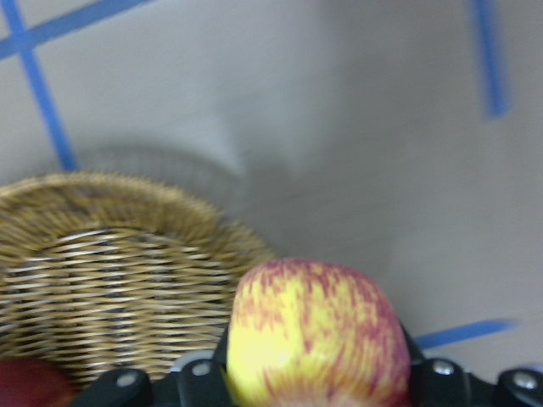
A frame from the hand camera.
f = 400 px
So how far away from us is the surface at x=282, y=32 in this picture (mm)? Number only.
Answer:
225
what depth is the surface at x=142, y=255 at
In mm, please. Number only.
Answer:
254
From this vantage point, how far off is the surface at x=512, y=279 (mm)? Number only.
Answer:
245
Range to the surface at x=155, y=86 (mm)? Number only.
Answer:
235
